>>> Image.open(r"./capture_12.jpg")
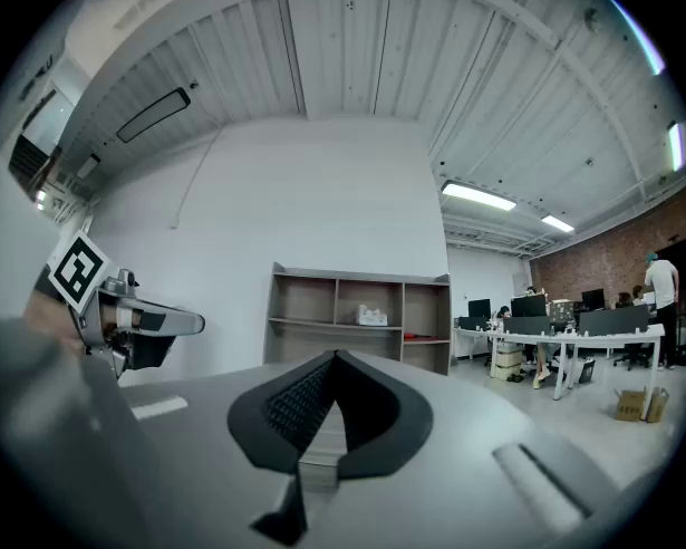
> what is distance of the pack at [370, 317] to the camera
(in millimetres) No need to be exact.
747 mm.
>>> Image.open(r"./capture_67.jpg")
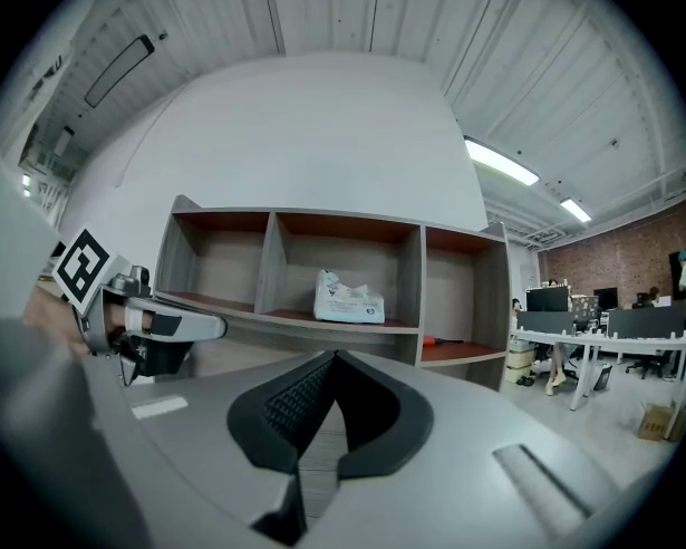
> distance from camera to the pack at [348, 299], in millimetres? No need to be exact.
321 mm.
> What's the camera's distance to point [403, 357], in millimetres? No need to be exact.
336 mm.
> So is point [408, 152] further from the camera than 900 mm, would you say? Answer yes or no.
No.
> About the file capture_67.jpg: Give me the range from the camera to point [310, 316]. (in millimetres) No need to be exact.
352 mm.
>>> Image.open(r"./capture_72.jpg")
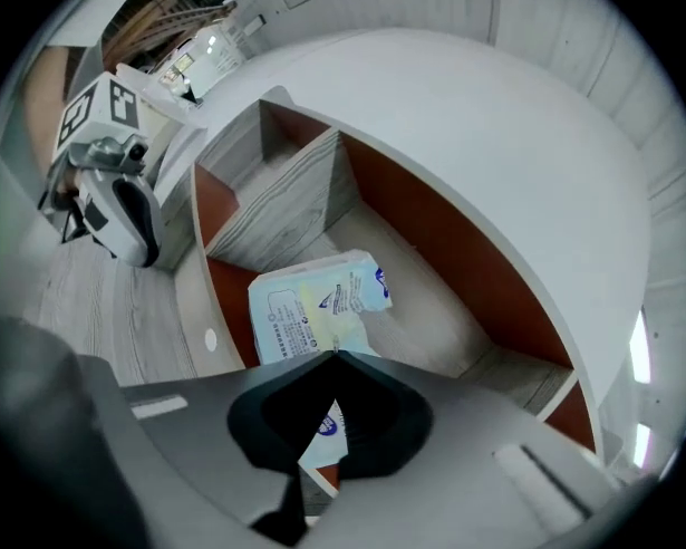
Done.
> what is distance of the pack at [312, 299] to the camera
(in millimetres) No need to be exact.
122 mm.
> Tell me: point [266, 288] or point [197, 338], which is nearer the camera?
Point [266, 288].
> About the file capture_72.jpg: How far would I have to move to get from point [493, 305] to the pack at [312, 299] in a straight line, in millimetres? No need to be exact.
166 mm.
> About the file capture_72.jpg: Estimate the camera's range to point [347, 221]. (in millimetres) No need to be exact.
263 mm.
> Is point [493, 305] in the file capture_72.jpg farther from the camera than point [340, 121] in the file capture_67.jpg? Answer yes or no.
No.
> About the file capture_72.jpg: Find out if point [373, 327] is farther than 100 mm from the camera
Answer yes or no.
Yes.
